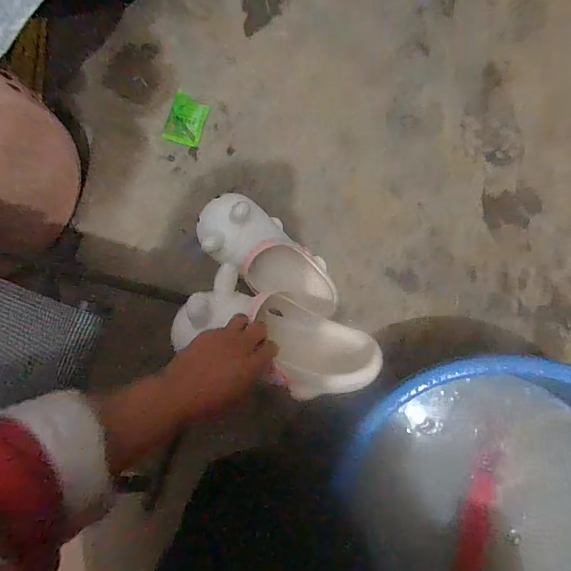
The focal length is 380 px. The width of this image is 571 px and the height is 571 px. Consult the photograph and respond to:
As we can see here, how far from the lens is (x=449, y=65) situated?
522mm

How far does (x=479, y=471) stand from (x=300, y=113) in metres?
0.544

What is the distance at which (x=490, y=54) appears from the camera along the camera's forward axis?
0.517 metres

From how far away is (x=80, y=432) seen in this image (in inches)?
8.87

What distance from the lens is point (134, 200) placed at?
0.583 metres

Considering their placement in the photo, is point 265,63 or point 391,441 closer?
point 391,441

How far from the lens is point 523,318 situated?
0.508 meters

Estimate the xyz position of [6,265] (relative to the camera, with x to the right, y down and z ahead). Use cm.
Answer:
(-34.3, -2.5, 46.4)

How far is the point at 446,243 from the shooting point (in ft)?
1.737

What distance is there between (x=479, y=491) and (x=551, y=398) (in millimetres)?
147

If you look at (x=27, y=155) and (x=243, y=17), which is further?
(x=243, y=17)

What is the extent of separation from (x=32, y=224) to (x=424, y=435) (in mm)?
580

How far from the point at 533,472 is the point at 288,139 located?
0.552 m

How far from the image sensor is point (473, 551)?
46.3 cm

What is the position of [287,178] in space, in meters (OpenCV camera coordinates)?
(0.003, -0.161, 0.569)

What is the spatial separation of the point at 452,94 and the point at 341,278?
0.296 meters

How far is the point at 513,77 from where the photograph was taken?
51.4 cm

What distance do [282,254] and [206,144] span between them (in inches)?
8.35

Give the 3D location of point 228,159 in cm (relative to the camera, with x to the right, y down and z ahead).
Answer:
(-8.6, -19.1, 57.0)

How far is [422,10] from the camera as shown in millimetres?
518
